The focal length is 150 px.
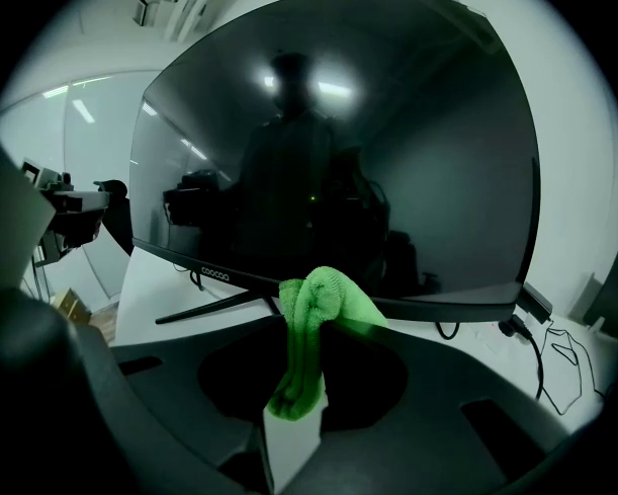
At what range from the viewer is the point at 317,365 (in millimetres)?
87

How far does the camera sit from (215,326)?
8.69 inches

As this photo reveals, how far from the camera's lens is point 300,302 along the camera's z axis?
0.311ft

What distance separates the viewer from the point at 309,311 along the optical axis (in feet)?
0.309

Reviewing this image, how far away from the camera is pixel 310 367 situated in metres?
0.086

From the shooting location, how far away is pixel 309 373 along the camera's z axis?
86 mm

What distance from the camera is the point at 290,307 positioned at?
3.84 inches

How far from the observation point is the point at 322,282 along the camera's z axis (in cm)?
8.9

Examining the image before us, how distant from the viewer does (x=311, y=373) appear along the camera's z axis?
87mm
